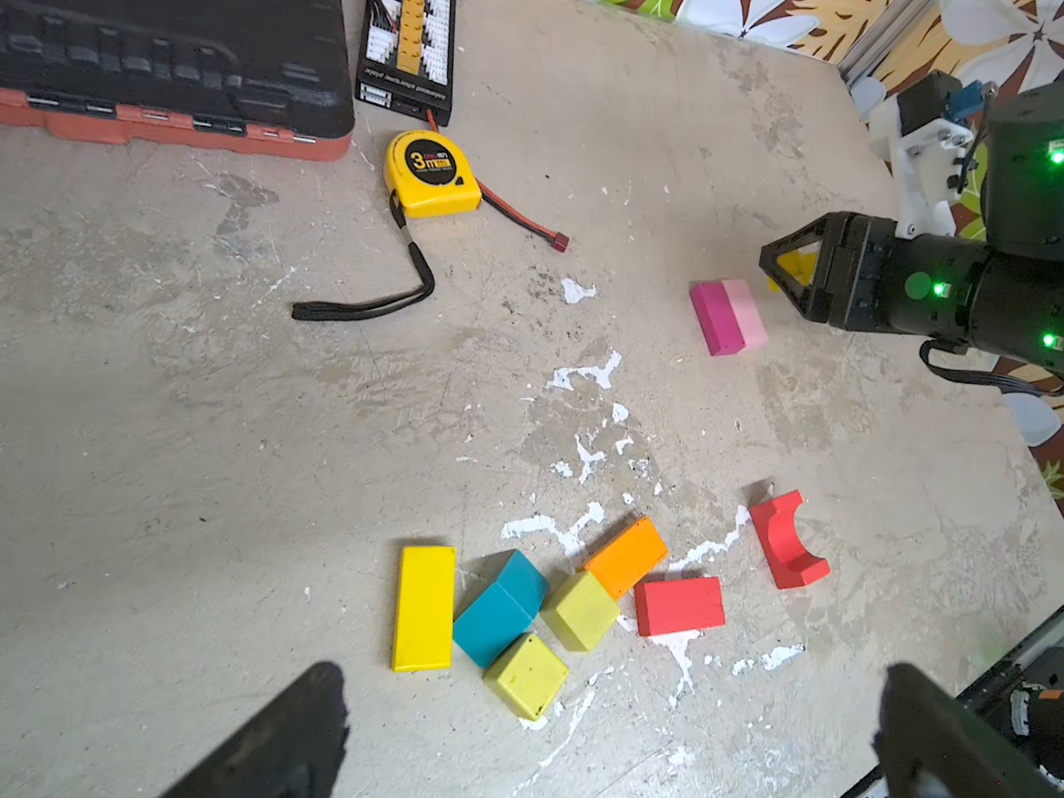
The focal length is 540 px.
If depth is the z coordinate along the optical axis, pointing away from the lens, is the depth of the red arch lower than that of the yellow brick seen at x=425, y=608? No
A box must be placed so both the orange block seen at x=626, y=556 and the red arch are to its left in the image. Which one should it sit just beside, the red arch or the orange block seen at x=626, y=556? The red arch
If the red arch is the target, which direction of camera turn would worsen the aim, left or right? Left
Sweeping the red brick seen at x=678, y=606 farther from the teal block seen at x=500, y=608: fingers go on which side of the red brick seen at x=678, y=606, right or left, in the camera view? Left
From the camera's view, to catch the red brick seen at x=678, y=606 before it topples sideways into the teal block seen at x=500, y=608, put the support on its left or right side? Left
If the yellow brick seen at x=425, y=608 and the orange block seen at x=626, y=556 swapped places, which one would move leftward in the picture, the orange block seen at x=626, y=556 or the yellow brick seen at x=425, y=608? The orange block
